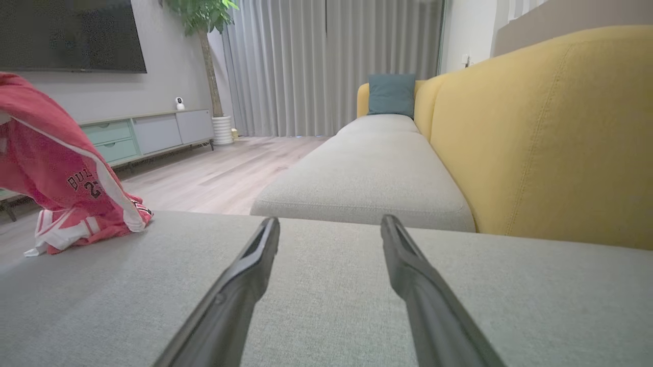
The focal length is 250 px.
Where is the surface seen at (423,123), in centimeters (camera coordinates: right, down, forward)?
(65.2, -54.4, 169.5)

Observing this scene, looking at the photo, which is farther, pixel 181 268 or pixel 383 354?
pixel 181 268

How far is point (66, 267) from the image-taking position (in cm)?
33.9

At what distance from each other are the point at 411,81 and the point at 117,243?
276.1 centimetres

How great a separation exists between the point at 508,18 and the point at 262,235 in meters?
1.889

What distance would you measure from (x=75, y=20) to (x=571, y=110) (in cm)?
298.6

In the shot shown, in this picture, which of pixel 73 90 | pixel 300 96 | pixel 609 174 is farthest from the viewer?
pixel 300 96

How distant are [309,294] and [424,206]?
0.394 meters

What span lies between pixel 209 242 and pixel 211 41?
4.034 meters

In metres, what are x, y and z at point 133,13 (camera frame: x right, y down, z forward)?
(-1.858, -1.836, 2.303)

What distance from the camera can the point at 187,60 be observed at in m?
3.009

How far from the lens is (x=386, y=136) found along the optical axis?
4.083 feet

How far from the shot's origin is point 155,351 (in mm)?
210

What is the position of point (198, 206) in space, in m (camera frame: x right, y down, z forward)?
(-0.774, 0.015, 1.504)

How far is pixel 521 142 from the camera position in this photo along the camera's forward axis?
0.439 metres

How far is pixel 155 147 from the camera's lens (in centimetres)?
233.4

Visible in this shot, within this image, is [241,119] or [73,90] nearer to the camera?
[73,90]

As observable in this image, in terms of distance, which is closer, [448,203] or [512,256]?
[512,256]

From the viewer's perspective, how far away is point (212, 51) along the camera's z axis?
3.348 m

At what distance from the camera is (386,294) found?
0.255 meters

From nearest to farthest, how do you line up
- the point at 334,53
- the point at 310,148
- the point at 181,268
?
the point at 181,268, the point at 310,148, the point at 334,53

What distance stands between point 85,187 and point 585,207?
820 millimetres

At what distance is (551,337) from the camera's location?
0.202 m
